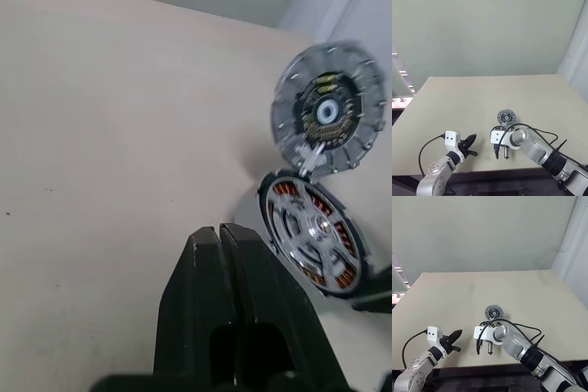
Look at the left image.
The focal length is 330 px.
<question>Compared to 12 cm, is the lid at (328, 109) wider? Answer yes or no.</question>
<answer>No.</answer>
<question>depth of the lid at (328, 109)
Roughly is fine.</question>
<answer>22 cm or so.</answer>
